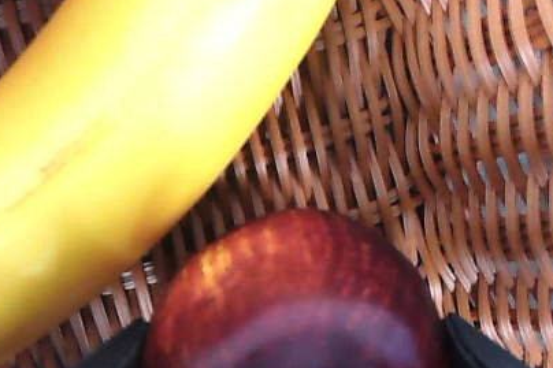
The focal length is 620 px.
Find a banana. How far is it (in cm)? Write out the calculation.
Pixel: (2, 225)
Endpoints: (26, 50), (195, 200)
Apparent span = √((195 - 26)² + (200 - 50)²) = 226 px
Real span ≈ 4.1 cm
Distance = focal length · real span / apparent span = 620 · 4.1 / 226 = 11.2 cm
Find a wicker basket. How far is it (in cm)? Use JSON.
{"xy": [482, 106], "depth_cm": 13.4}
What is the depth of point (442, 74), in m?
0.140
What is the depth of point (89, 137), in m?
0.107
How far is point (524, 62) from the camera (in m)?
0.122
